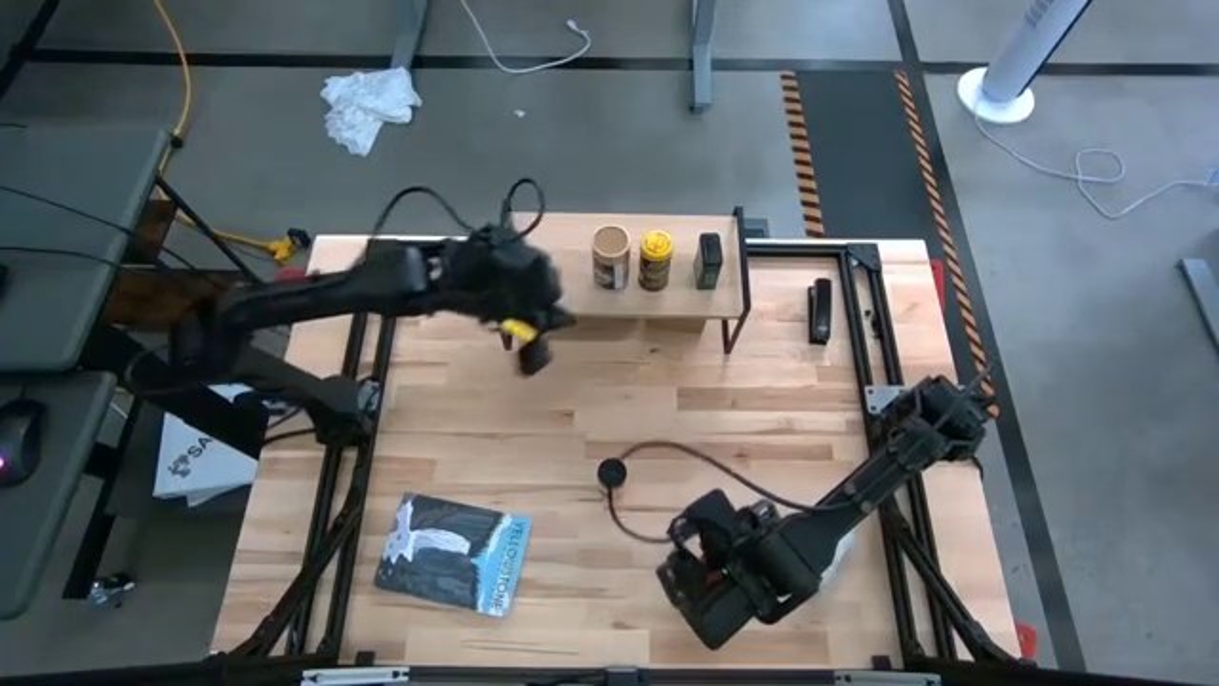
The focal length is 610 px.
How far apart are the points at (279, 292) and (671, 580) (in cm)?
55.9
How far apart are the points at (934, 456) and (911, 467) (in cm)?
2.5
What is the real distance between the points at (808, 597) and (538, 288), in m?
0.454
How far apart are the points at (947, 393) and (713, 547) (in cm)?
31.7
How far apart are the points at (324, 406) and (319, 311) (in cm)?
25.9
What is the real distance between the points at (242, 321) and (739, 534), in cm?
60.9
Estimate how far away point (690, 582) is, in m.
0.741
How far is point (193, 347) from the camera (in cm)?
66.9
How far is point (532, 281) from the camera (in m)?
0.759
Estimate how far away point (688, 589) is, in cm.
73.9
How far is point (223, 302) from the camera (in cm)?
65.0
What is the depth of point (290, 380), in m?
0.813
